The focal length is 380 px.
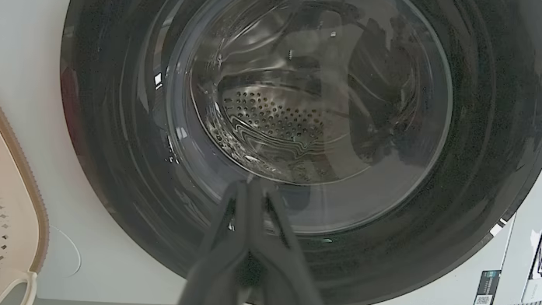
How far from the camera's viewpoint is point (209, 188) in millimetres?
443

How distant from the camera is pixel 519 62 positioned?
30.5cm

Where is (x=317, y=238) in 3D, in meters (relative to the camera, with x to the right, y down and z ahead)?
(0.052, 0.096, 0.435)

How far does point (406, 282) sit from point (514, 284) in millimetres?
168

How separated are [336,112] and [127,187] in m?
0.23

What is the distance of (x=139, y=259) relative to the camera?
1.660 ft

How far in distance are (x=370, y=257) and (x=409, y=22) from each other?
0.25m

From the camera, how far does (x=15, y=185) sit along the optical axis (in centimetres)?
41.7

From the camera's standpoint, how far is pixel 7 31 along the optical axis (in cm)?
36.1

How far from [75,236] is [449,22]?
0.50m

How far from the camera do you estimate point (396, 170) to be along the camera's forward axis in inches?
15.93

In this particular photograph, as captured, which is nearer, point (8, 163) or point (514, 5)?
point (514, 5)

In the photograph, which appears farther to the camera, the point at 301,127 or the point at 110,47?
the point at 301,127

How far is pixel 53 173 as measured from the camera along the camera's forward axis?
44.6cm

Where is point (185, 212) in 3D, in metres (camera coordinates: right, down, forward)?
(-0.094, 0.065, 0.420)

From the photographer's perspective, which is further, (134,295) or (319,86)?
(134,295)

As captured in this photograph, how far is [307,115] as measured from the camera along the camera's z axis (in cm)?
42.2
